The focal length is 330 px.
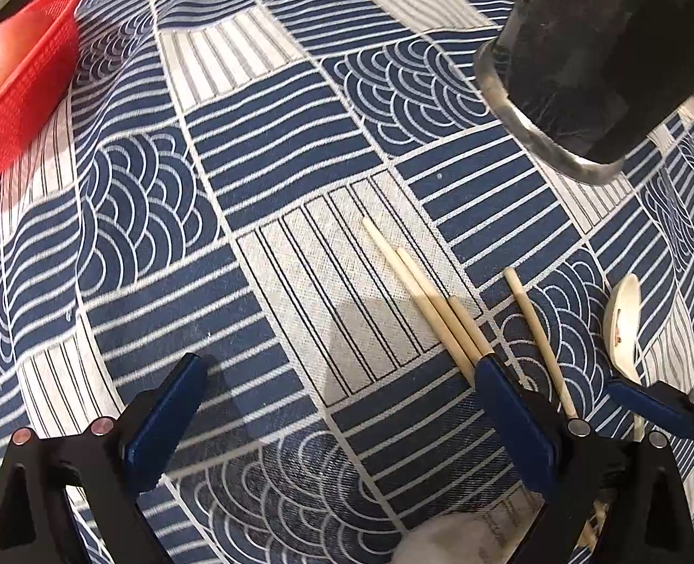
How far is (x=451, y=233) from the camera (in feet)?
0.43

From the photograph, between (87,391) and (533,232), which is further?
(533,232)

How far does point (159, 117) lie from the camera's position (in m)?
0.13

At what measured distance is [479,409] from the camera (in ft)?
0.38

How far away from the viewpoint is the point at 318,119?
13.8 cm

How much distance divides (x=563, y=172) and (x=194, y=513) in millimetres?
236

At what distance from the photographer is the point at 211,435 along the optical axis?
0.11m

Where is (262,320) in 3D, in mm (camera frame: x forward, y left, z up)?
(119, 31, -14)

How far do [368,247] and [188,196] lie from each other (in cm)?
7.8

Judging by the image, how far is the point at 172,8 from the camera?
150mm

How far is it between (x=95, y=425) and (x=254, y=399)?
5.9cm

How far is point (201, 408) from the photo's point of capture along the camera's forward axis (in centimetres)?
11.0

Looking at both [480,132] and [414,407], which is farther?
[480,132]

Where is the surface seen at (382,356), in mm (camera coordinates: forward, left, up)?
(119, -13, -27)

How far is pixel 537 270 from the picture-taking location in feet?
0.43

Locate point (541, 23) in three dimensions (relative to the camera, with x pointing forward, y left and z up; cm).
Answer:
(9.5, -8.9, 11.4)

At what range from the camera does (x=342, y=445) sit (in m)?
0.11

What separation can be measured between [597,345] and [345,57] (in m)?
0.20

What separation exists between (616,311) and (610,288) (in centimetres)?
2.2

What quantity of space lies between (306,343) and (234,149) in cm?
8.9
